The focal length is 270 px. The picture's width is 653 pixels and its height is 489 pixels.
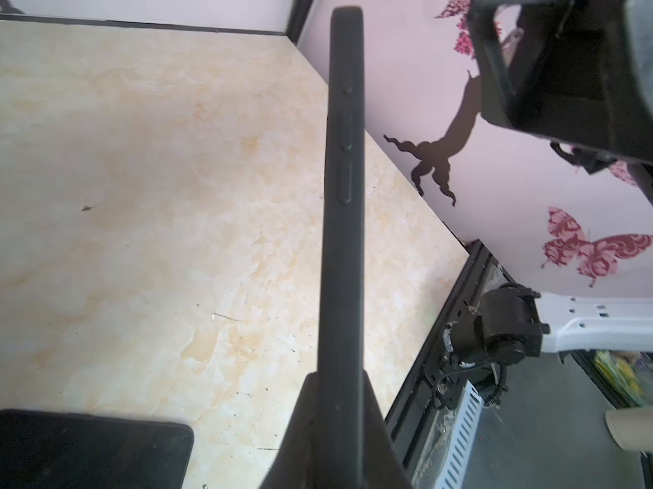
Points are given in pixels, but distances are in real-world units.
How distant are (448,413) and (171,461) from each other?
357mm

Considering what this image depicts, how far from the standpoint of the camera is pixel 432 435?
15.08 inches

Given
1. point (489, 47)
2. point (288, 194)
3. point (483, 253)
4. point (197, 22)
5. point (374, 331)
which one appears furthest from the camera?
point (483, 253)

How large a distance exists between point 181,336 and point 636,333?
50.6cm

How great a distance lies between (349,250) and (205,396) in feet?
0.96

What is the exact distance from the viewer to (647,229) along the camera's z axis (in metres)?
0.49

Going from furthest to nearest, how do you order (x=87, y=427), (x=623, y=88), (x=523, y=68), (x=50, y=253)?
(x=50, y=253) > (x=87, y=427) > (x=523, y=68) > (x=623, y=88)

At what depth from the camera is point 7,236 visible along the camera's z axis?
26.7cm

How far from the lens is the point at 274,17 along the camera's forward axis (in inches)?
27.29

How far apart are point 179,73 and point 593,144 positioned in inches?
22.13

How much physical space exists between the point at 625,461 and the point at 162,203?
966mm

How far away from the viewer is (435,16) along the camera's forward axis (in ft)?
1.81

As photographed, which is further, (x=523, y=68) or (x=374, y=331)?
(x=374, y=331)

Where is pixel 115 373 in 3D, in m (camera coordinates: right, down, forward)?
(-0.195, 0.111, 0.263)

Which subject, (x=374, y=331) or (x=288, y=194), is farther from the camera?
(x=288, y=194)

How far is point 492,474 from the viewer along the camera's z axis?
40.2 centimetres

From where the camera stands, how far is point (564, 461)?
0.48 metres

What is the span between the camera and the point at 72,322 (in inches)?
10.34

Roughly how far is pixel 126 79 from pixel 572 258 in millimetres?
896

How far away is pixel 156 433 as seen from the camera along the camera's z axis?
25.3 cm

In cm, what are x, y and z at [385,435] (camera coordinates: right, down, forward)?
(1.3, 4.0, 6.3)

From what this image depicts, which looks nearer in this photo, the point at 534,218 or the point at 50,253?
the point at 50,253

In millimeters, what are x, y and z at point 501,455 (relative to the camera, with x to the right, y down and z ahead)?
(267, 301, 423)
